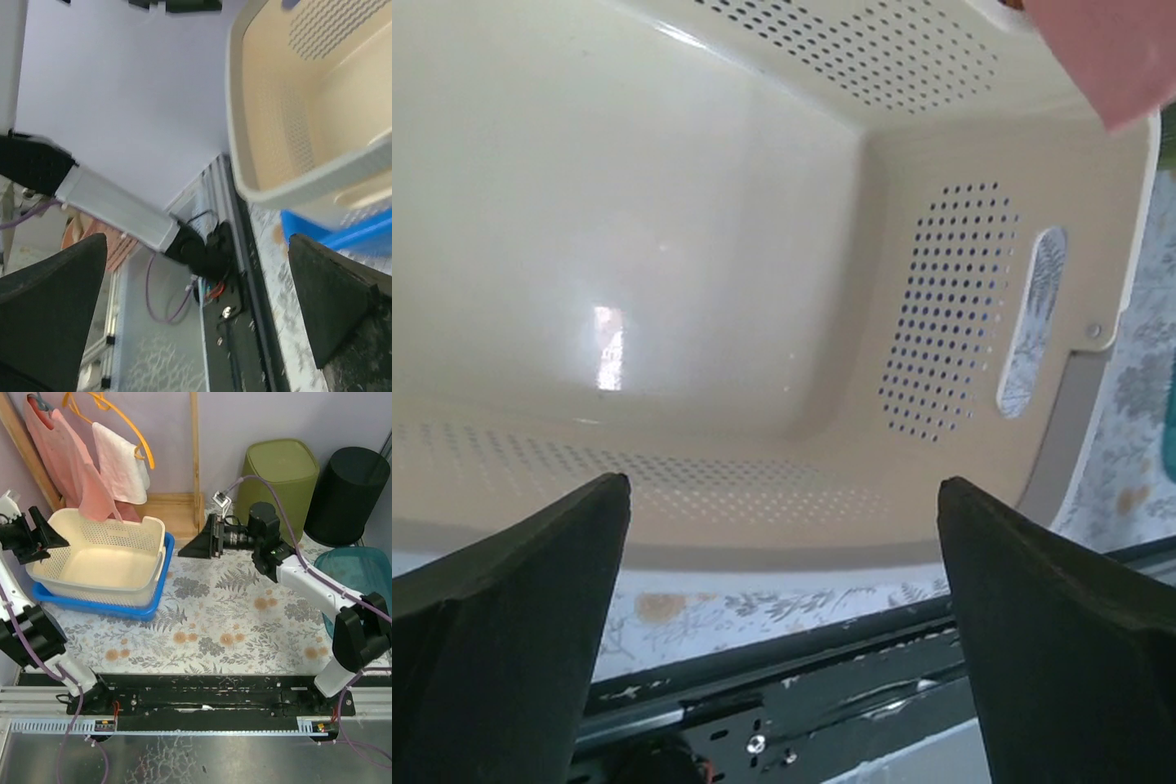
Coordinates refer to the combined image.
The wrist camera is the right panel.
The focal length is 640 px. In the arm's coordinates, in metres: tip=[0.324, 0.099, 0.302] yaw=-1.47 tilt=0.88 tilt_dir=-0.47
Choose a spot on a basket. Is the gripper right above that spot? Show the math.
Basket: pixel (595, 213)
Where the gripper would land: (537, 368)
Offset right in the picture ≈ 0.036 m
Offset up in the picture ≈ 0.089 m
Picture right, in the arm's axes = (cos(yaw), sin(yaw)) = (cos(-1.47), sin(-1.47)) = (0.101, -0.995)
Picture up, in the arm's axes = (-sin(yaw), cos(yaw)) = (0.995, 0.101)
Move = offset right × picture right + offset up × picture up = 0.036 × (0.101, -0.995) + 0.089 × (0.995, 0.101) = (0.092, -0.027) m
Goal = tip + move = (0.324, 0.099) + (0.092, -0.027) = (0.416, 0.072) m
Length of the move = √(0.092² + (-0.027)²) = 0.096 m
Lined up (within 0.02 m)? 0.096 ≥ 0.02, so no
